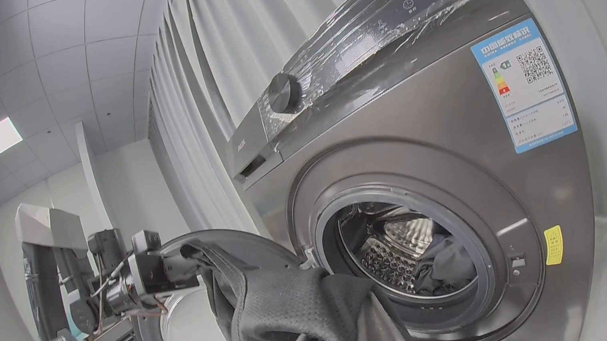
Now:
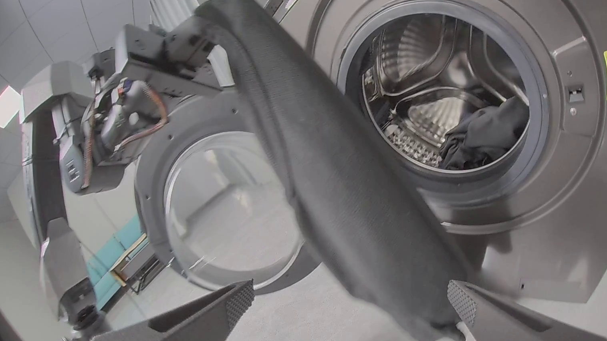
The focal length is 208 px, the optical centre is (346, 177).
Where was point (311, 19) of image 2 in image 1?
[290, 184]
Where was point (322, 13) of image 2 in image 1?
[300, 180]
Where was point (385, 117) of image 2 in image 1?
[363, 234]
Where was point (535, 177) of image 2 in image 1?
[490, 314]
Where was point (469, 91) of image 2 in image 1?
hidden
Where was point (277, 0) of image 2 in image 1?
[260, 158]
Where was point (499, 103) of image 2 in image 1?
hidden
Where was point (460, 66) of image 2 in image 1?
hidden
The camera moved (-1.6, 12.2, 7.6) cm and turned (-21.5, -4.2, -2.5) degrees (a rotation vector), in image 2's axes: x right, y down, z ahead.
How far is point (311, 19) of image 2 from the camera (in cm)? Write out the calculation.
Match in image 1: (290, 184)
Lens distortion: too large to triangulate
Estimated depth ≈ 28.0 cm
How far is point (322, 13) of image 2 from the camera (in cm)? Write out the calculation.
Match in image 1: (300, 180)
Lens distortion: too large to triangulate
Estimated depth ≈ 27.0 cm
